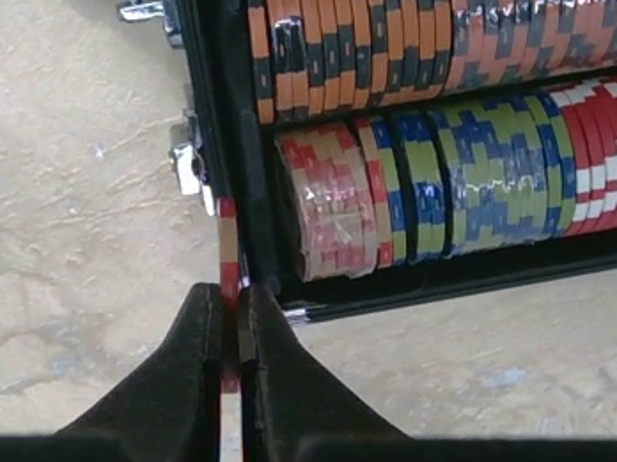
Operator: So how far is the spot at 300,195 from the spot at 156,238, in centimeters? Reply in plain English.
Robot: Measured point to point, the spot at 300,195 and the spot at 156,238 are 6.6 centimeters apart.
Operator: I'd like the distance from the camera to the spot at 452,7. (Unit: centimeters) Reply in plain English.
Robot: The spot at 452,7 sits 16.3 centimeters from the camera.
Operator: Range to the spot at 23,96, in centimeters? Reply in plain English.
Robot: The camera depth at the spot at 23,96 is 20.2 centimeters.
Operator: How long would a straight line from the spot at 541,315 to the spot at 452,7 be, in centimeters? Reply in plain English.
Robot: The direct distance between the spot at 541,315 and the spot at 452,7 works out to 13.7 centimeters.
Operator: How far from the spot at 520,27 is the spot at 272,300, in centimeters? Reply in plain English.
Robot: The spot at 272,300 and the spot at 520,27 are 8.5 centimeters apart.
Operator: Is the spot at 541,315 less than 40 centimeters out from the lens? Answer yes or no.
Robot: yes
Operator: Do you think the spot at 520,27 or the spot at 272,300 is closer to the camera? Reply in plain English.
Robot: Checking the spot at 520,27 against the spot at 272,300, the one with less depth is the spot at 272,300.
